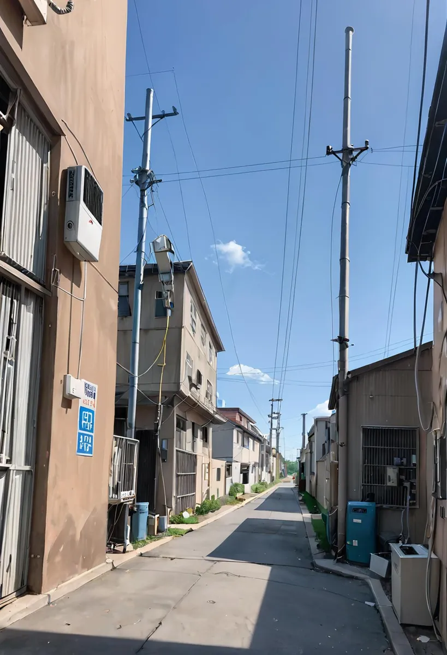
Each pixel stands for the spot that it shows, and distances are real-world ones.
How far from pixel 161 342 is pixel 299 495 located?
24.3 meters

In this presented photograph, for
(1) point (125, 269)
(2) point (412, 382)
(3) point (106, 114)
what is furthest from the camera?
(1) point (125, 269)

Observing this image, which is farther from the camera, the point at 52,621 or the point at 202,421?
the point at 202,421

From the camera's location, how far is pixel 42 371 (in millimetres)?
6172

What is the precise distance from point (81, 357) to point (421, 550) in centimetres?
508

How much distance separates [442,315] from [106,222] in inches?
205

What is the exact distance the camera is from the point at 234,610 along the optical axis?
20.6 ft

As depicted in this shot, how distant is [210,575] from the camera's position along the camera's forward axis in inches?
329

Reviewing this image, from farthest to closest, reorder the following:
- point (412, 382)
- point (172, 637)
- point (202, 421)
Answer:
point (202, 421) → point (412, 382) → point (172, 637)

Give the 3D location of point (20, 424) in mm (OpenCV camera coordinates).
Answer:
(-2192, 1046, 5699)

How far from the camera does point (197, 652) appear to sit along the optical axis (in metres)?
4.81

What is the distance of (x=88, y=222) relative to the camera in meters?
6.82

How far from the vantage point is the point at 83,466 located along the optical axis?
7145 millimetres

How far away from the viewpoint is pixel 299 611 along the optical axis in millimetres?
6543

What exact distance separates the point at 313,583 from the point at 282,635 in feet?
9.57

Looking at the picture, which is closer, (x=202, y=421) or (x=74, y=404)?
(x=74, y=404)

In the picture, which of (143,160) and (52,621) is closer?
(52,621)

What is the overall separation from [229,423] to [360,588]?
108 ft

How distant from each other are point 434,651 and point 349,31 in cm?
1273

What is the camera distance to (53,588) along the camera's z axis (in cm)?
605

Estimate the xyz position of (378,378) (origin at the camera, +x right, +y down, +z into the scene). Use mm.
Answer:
(3069, 1010, 10453)

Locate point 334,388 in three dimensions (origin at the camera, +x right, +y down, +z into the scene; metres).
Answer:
(2.73, 1.50, 12.99)

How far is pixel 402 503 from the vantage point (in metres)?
9.84
